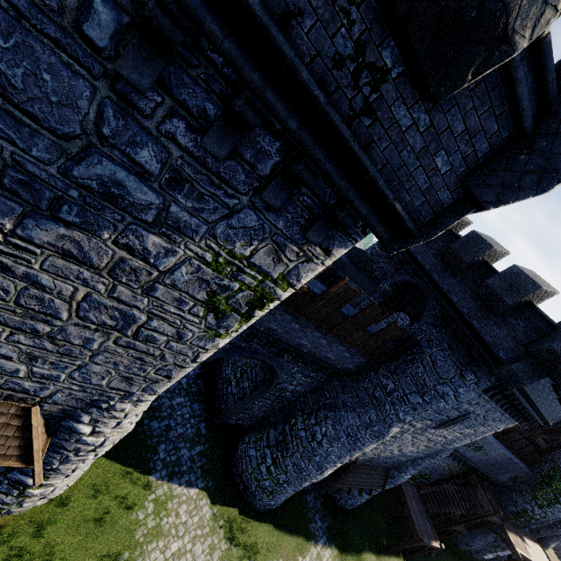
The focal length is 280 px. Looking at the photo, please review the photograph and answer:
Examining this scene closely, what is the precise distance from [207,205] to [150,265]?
1.47m

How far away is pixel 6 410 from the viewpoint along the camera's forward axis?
6.32 m

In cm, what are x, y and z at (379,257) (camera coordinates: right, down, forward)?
(611, -144, 1739)

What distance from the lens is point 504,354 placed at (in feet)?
35.2

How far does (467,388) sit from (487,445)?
53.7ft

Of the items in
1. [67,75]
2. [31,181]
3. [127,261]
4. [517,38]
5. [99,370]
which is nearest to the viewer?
[517,38]

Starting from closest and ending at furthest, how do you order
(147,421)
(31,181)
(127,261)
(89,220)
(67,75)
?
1. (67,75)
2. (31,181)
3. (89,220)
4. (127,261)
5. (147,421)

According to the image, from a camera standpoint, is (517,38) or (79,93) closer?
(517,38)

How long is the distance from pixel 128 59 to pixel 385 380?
14.6 metres

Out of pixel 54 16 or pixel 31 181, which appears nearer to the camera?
pixel 54 16

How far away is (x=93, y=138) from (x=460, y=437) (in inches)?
844

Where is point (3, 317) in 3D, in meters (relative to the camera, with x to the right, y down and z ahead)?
(-4.71, 0.64, 4.79)

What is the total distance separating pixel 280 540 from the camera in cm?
1556

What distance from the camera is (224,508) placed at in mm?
14309

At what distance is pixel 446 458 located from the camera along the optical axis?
2456 centimetres

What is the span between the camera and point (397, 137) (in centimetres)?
336

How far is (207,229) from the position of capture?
432 centimetres

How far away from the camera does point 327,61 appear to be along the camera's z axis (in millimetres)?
2735

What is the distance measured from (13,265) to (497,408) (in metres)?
18.7

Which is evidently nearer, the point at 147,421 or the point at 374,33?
the point at 374,33

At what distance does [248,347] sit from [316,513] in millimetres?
14217

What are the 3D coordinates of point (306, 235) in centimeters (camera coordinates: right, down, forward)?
(41, -71, 449)

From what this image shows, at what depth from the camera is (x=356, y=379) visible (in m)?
14.8
